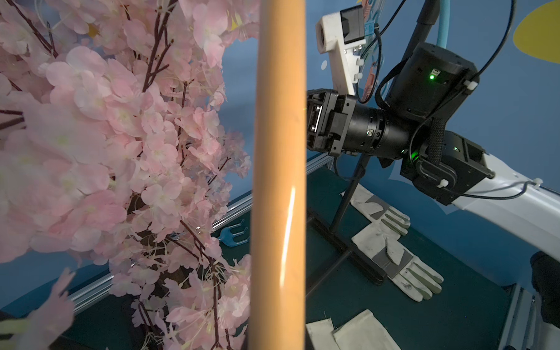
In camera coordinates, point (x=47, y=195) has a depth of 11.6 centimeters.
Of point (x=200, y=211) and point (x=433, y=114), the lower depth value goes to point (x=433, y=114).
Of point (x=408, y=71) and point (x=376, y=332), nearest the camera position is point (x=408, y=71).
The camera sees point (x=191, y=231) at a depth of 27.5 centimeters.
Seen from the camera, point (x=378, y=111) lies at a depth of 26.6 centimeters.
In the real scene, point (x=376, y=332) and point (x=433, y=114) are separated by 51.0 centimeters, point to point.
